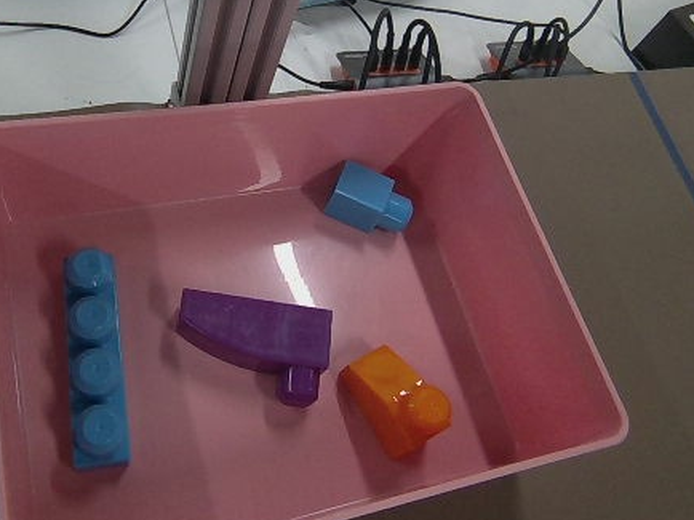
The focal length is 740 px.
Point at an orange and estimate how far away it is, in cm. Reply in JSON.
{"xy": [397, 404], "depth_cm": 44.6}
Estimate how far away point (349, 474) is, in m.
0.459
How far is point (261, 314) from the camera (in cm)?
46.0
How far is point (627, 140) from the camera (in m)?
0.653
